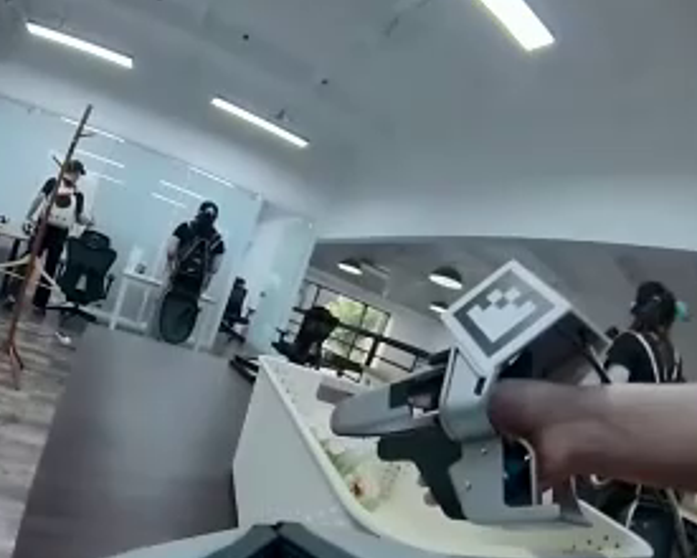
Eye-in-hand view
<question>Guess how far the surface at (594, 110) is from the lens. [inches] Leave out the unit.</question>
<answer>114.2</answer>
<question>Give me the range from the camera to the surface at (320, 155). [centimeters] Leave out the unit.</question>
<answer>549.2</answer>
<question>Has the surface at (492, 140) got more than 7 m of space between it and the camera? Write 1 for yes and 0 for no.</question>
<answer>0</answer>
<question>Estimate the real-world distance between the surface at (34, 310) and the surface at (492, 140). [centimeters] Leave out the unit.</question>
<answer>504.5</answer>
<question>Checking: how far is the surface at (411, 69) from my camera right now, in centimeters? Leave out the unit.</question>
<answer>379.2</answer>
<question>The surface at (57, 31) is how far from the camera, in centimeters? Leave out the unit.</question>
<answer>306.5</answer>
